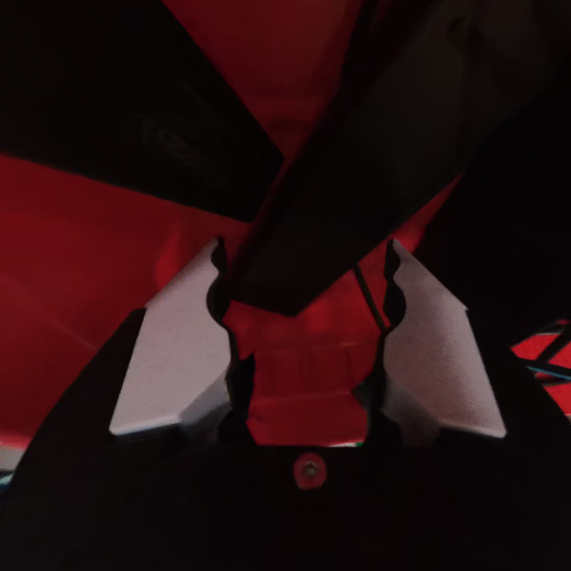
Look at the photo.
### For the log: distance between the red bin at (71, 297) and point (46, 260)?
12 mm

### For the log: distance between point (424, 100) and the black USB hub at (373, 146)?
19 mm

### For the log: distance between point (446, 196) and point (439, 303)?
81 mm

